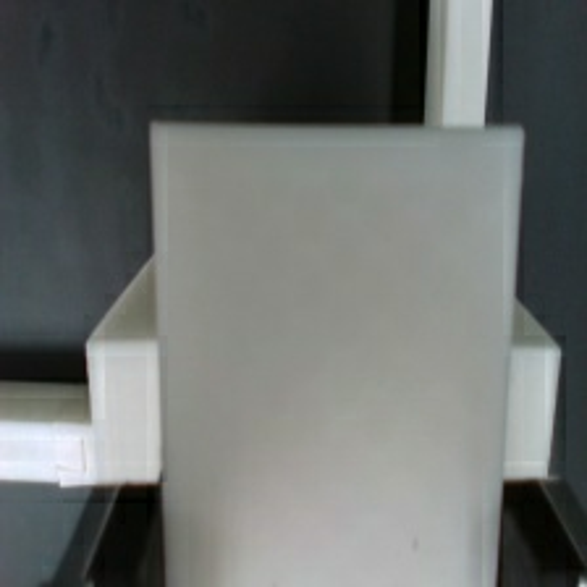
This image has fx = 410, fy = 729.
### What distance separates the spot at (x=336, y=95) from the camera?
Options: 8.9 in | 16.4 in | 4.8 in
8.9 in

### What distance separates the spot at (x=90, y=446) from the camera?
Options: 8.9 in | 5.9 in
8.9 in

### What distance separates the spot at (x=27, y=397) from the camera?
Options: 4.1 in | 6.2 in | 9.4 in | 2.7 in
9.4 in

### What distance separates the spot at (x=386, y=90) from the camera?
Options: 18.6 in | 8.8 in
8.8 in

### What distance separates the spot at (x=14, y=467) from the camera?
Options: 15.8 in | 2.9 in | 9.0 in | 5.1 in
9.0 in

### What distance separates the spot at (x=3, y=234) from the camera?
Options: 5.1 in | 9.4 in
9.4 in

